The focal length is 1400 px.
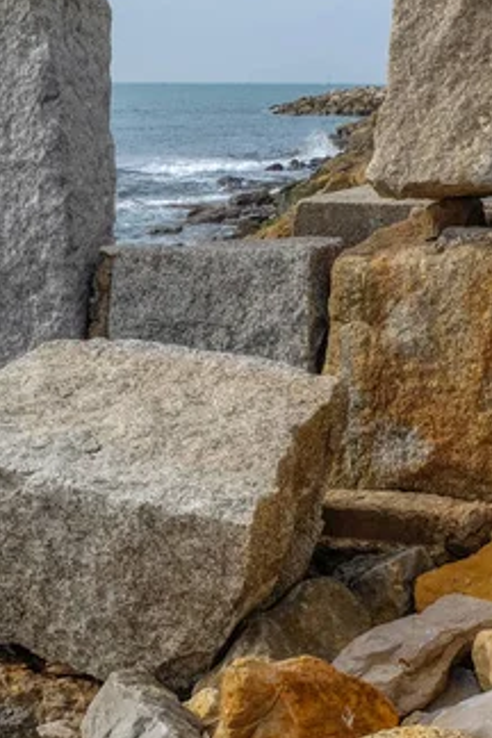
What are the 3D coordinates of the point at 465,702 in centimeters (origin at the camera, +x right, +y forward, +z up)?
(46, 292, -69)

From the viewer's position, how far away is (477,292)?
12.3 feet

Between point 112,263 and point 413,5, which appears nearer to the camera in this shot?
point 413,5

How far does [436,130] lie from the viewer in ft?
12.0

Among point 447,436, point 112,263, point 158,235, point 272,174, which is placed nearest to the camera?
point 447,436

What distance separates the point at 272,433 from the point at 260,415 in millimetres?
101

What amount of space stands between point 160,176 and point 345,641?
119ft

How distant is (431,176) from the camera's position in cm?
365

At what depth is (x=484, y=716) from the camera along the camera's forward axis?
283cm

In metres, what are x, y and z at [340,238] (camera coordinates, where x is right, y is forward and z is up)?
(0.31, 4.71, 0.44)

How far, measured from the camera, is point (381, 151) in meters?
3.74

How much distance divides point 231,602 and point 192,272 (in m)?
1.46

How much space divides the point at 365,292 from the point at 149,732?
1516mm

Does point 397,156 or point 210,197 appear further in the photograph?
point 210,197

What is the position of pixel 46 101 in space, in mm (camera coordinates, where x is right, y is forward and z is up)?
(-636, 4464, 853)

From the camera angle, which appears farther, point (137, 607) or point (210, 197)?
point (210, 197)

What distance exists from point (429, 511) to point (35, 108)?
71.7 inches

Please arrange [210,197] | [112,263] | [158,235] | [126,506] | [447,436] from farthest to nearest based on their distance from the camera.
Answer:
[210,197] → [158,235] → [112,263] → [447,436] → [126,506]

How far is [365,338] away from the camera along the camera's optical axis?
3.89m

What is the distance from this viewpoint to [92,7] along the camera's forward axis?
4688mm

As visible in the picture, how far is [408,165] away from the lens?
3.69 metres

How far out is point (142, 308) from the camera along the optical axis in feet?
14.8

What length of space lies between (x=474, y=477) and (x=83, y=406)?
1.08m
